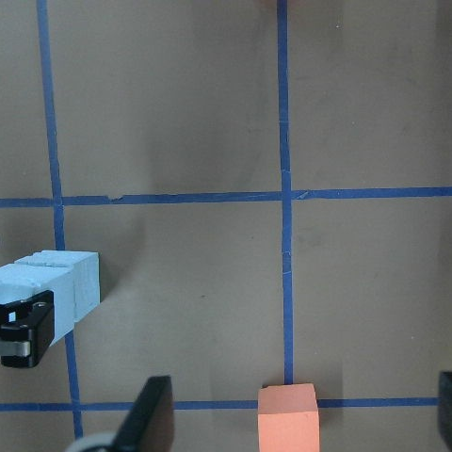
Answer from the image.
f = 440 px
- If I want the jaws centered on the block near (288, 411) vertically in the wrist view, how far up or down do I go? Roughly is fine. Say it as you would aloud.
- one hundred sixty millimetres down
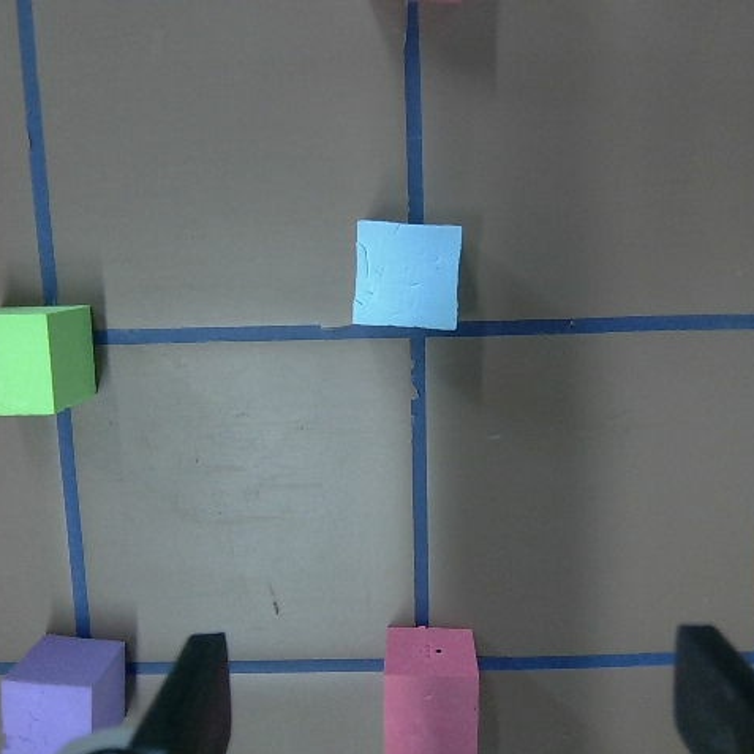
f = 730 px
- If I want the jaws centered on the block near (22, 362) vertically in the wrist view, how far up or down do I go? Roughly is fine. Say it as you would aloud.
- thirty-eight millimetres up
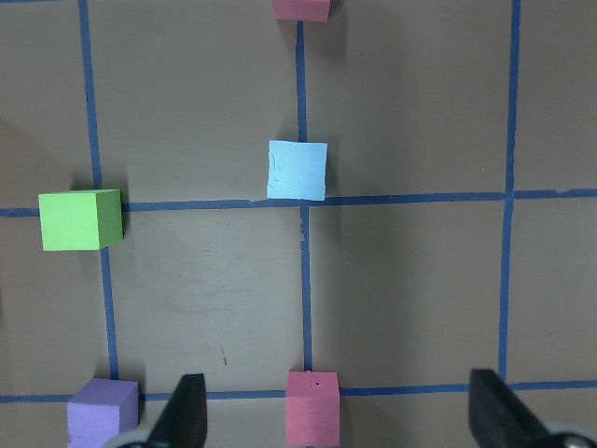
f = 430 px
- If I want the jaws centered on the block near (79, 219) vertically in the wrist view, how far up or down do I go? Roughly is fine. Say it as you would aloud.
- thirty millimetres up
